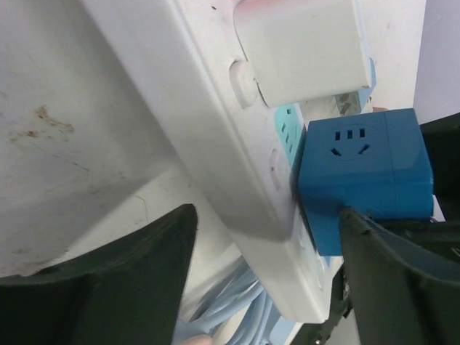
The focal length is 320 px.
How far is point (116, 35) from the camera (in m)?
0.085
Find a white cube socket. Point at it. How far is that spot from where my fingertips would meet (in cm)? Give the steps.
Where the fingertips would meet: at (266, 210), depth ≈ 14.9 cm
White cube socket: at (301, 32), depth ≈ 10.6 cm
Forward = object depth − fingertip depth = 10.6 − 14.9 = -4.3 cm
Right of the fingertips ≈ 1.3 cm
Down from the fingertips ≈ -6.5 cm
Distance = √(forward² + right² + down²) = √((-4.3)² + 1.3² + (-6.5)²) = 7.9 cm
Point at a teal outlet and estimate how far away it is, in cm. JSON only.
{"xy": [288, 125], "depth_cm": 15.0}
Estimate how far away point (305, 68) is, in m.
0.114
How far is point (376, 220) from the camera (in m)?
0.150
